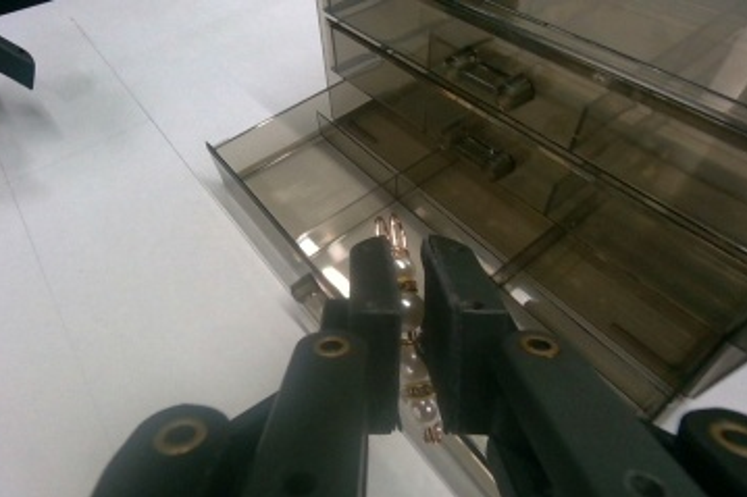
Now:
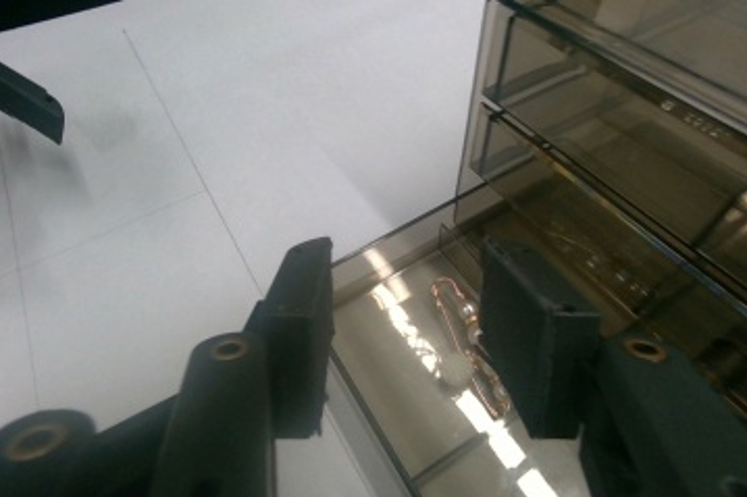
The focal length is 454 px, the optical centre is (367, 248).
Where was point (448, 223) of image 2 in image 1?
[324, 112]
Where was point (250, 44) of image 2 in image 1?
[180, 20]
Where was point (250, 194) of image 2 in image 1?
[185, 118]
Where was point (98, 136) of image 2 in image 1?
[61, 92]
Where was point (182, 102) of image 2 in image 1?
[127, 64]
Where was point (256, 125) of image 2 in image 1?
[187, 74]
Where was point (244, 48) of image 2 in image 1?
[175, 23]
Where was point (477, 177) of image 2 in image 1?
[337, 76]
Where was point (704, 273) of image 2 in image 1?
[435, 84]
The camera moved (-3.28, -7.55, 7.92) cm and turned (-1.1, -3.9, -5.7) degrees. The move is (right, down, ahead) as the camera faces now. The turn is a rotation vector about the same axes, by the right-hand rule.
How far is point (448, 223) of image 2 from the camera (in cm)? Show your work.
Same point in image 1: (324, 112)
Lens distortion: small
Corrected for the turn = (324, 112) rotated by (1.1, 3.9, 5.7) degrees = (369, 101)
Disparity in y = 101 − 223 = -122 px
Pixels from centre = 101 − 248 = -147 px
Depth = (focal length × move down − pixels from centre × move ahead) ÷ disparity = (454 × (-7.55) − (-147) × 7.92) ÷ (-122) = (-3427.7 − (-1164.24)) ÷ (-122) = -2263.46 ÷ (-122) = 18.6 cm
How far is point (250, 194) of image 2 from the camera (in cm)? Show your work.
Same point in image 1: (185, 118)
Lens distortion: small
Corrected for the turn = (185, 118) rotated by (1.1, 3.9, 5.7) degrees = (233, 96)
Disparity in y = 96 − 194 = -98 px
Pixels from centre = 96 − 248 = -152 px
Depth = (focal length × move down − pixels from centre × move ahead) ÷ disparity = (454 × (-7.55) − (-152) × 7.92) ÷ (-98) = (-3427.7 − (-1203.84)) ÷ (-98) = -2223.86 ÷ (-98) = 22.7 cm
